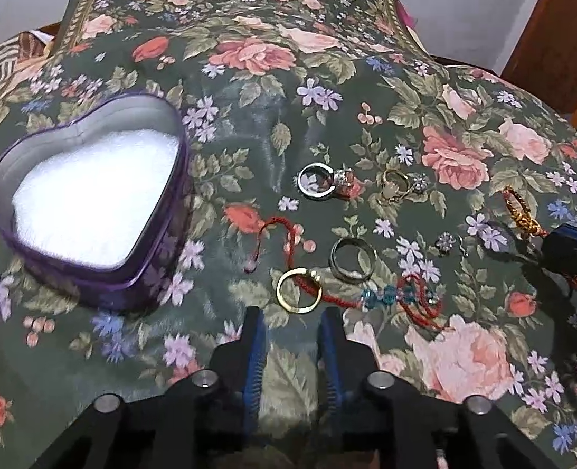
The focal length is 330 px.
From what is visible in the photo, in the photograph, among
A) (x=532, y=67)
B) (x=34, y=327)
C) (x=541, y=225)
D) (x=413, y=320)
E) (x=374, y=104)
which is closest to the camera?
(x=34, y=327)

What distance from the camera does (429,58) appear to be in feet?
1.89

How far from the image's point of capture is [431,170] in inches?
7.67

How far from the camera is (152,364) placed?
0.336ft

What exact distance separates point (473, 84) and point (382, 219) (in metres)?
0.20

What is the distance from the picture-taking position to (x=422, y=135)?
20.5cm

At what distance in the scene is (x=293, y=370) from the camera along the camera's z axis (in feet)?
0.37

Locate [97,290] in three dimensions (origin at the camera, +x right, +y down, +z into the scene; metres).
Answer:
(-0.067, 0.019, 0.099)

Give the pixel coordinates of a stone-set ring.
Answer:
[342,181]

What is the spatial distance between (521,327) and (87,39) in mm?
555

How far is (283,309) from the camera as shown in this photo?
12.9 cm

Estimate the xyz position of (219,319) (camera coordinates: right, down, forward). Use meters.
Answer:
(-0.027, 0.033, 0.121)

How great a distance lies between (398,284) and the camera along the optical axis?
0.469ft

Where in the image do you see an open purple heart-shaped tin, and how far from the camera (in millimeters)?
(167, 261), 124 millimeters

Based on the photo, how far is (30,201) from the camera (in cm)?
10.9

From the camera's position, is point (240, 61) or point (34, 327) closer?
point (34, 327)

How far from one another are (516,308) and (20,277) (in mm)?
245

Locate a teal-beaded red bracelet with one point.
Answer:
(403, 298)

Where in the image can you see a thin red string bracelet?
[291,244]

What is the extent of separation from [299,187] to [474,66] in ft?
7.57

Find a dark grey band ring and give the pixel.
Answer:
(353, 258)

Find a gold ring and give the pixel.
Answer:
(299,291)

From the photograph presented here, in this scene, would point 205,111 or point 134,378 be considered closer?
point 134,378
